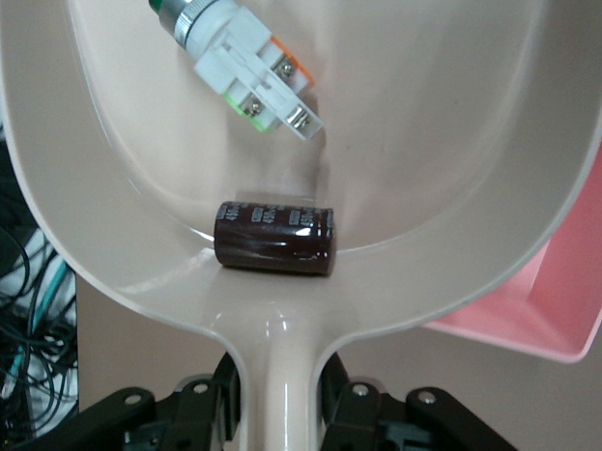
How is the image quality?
The image is slightly soft and grainy, with fairly even lighting and some glare on shiny surfaces.
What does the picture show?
A robot gripper holds a pale scoop-like container with a dark cylindrical component and a white push-button switch-like part in it, with a pink container and tangled cables nearby.
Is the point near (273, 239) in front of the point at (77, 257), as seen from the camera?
No
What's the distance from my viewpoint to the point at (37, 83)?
156 millimeters
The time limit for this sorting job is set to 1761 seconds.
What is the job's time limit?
The time limit is 1761 seconds.
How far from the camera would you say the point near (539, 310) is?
374 millimeters
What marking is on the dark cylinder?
It has rows of small, pale printed marks along its side.
